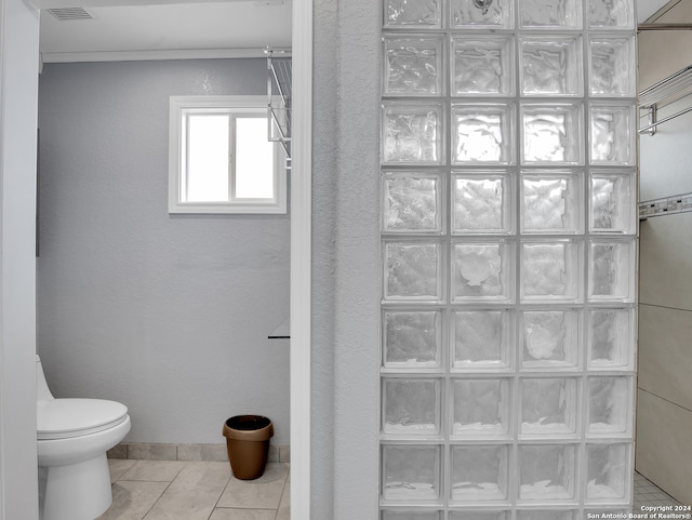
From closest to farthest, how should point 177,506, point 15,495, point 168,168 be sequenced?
1. point 15,495
2. point 177,506
3. point 168,168

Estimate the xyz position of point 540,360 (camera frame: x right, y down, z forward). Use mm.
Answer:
(511, 265, 1185)

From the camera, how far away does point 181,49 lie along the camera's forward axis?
2496 millimetres

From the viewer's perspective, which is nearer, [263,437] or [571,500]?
[571,500]

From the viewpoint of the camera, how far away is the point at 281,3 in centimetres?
206

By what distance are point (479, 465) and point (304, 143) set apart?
966 mm

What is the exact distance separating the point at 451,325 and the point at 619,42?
0.86 m

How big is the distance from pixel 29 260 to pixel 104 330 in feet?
4.05

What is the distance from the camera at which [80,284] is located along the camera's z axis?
2.58m

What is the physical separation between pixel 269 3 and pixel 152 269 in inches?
59.7

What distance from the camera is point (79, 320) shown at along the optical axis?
2.59 metres

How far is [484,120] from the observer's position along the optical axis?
1.18 meters

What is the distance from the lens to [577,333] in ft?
3.88

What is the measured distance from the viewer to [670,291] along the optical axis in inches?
56.0

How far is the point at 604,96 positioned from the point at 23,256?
1.77 meters

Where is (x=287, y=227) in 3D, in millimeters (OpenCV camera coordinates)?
(-330, -181, 2520)

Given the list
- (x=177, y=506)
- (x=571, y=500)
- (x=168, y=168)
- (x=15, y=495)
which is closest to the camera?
(x=571, y=500)

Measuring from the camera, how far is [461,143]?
3.88 ft

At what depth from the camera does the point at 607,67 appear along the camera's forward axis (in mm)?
1177

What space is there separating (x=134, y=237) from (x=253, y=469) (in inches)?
56.4

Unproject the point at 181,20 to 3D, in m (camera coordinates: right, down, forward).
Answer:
(-0.81, -1.18, 2.21)

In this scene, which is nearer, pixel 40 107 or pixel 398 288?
pixel 398 288

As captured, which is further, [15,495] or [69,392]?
[69,392]
